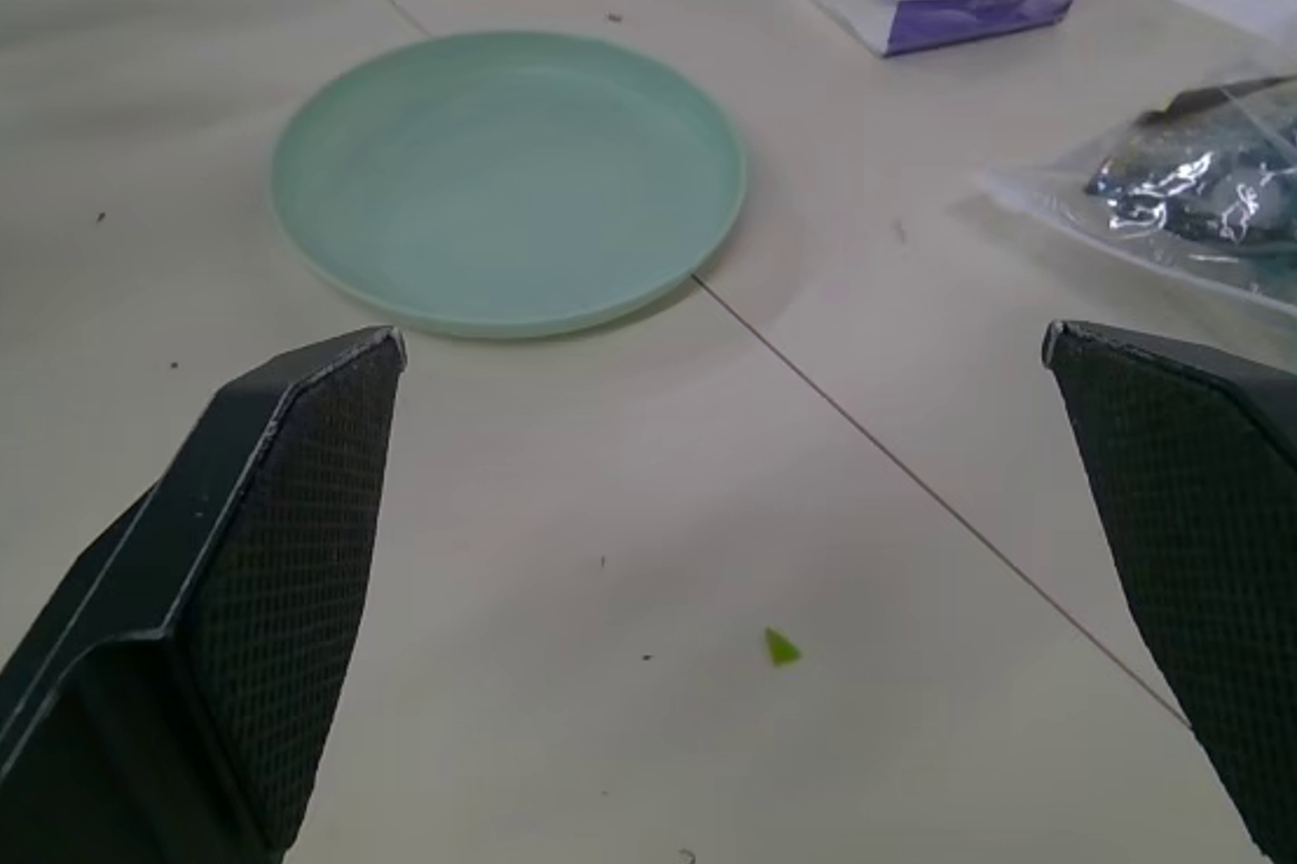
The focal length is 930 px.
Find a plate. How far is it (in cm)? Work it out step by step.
Position in the image: (485, 176)
Endpoints: (272, 184), (743, 184)
Size in pixels = 743 − 272 = 471 px
Real size ≈ 19.8 cm
Distance = focal length × real size ÷ size in pixels = 930 × 19.8 ÷ 471 = 39.1 cm
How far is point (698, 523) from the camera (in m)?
0.296
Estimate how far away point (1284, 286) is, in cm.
33.3
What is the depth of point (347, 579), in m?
0.083
